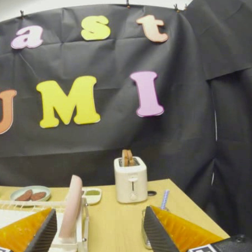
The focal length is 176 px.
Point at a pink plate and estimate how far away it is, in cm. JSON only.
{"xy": [73, 205], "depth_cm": 36.3}
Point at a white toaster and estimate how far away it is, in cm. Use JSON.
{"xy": [130, 180], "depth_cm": 65.1}
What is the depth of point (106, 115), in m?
0.96
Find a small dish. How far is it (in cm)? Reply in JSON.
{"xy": [92, 194], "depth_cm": 76.1}
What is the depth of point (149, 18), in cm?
89.2
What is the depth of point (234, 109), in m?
0.74
